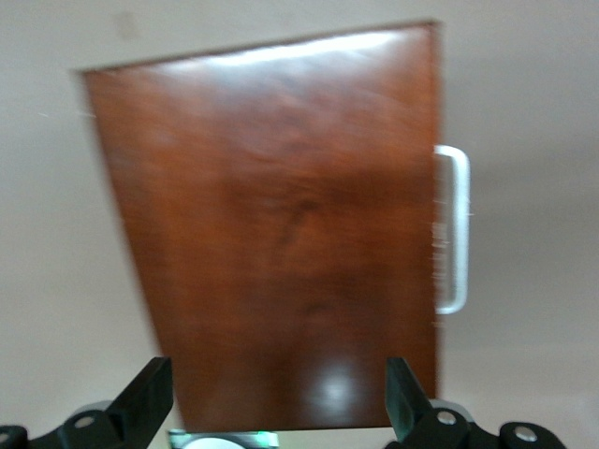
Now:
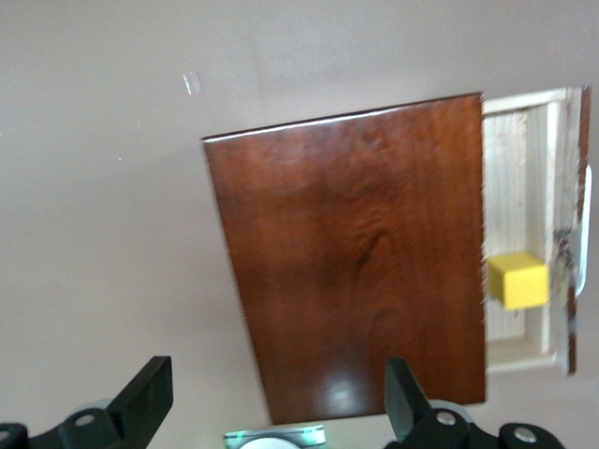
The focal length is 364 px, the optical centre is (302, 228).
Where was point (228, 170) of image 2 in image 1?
[114, 116]
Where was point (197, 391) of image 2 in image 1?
hidden
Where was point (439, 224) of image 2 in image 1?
[381, 198]
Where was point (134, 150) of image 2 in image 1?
[60, 106]
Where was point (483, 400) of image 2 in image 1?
hidden
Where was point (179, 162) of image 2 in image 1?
hidden
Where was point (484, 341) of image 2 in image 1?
[434, 348]
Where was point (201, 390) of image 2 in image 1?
hidden
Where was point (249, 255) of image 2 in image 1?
[145, 227]
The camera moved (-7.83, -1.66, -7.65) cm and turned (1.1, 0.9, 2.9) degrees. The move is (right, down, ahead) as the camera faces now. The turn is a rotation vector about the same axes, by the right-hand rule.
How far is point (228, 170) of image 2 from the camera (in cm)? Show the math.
In image 1: (114, 116)
Lens distortion: small
Corrected for the turn = (114, 116) rotated by (-1.1, -0.9, -2.9) degrees = (102, 132)
Shift in x = 102 − 228 = -126 px
Pixels from centre = 102 − 302 = -200 px
Depth = (focal length × move right − pixels from centre × move ahead) / shift = (364 × (-7.83) − (-200) × (-7.65)) / (-126) = (-2850.12 − 1530) / (-126) = -4380.12 / (-126) = 34.8 cm
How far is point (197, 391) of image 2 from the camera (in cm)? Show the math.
In image 1: hidden, so can't triangulate
Depth by eye ≈ 68.1 cm
